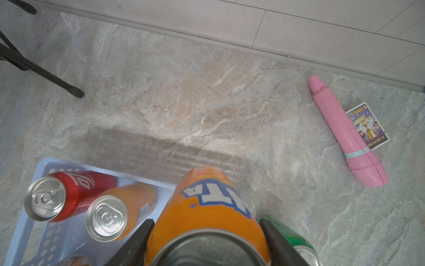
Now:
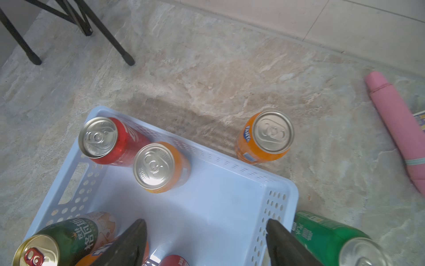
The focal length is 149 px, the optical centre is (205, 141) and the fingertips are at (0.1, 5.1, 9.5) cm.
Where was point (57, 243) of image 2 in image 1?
out of view
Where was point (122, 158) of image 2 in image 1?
[80, 209]
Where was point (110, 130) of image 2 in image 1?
[57, 188]
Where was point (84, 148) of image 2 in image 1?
[34, 212]
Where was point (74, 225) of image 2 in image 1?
out of view
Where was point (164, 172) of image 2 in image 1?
[119, 221]
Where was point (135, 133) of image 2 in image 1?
[89, 179]
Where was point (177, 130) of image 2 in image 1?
[139, 159]
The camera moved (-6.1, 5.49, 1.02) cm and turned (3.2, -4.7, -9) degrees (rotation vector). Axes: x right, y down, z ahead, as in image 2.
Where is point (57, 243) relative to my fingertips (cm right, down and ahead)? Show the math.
Same point in image 1: out of view, so can't triangulate
Depth: about 18.4 cm
Right of the camera: about -18.3 cm
Down from the camera: about 11.7 cm
Offset = (right, down, depth) - fingertips = (-18.3, 11.7, 18.4) - (0.1, 5.1, 9.5) = (-18.4, 6.6, 8.9) cm
Would the fingertips close on that exact spot? no
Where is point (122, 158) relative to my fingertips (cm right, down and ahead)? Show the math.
Same point in image 1: (80, 209)
Lens distortion: small, but non-square pixels can throw off triangulation
Depth: about 22.1 cm
Right of the camera: about -12.3 cm
Down from the camera: about 2.3 cm
Offset = (right, down, depth) - fingertips = (-12.3, 2.3, 22.1) - (0.1, 5.1, 9.5) = (-12.4, -2.8, 12.6) cm
Would the fingertips close on that exact spot? no
